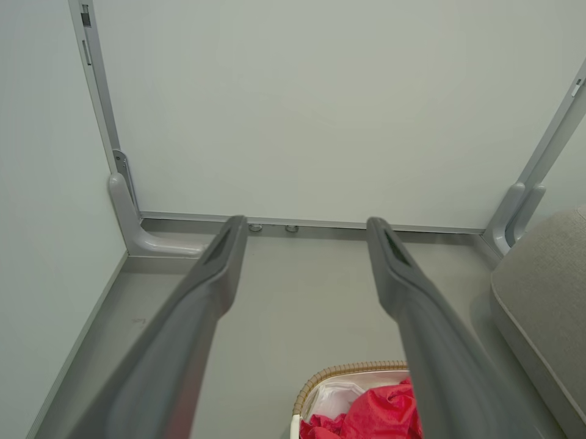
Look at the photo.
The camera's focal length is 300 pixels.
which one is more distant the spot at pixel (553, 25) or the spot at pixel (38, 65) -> spot at pixel (553, 25)
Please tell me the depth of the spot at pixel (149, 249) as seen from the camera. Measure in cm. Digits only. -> 61.5
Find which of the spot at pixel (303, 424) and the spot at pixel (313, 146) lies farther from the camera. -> spot at pixel (313, 146)
